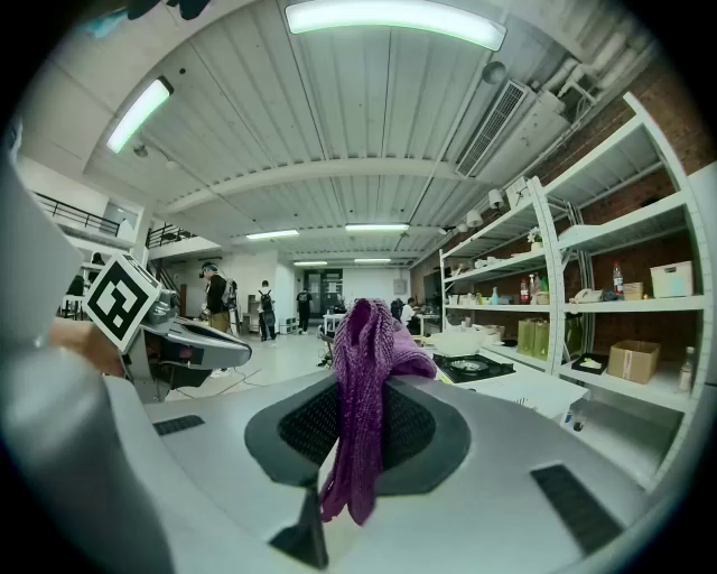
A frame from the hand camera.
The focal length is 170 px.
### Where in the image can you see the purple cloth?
(x=362, y=369)

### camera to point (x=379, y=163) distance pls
1.82 meters

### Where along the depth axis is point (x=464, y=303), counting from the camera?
2.12 meters

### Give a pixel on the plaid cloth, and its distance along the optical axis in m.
not in view

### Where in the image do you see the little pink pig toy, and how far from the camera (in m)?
no little pink pig toy in this image

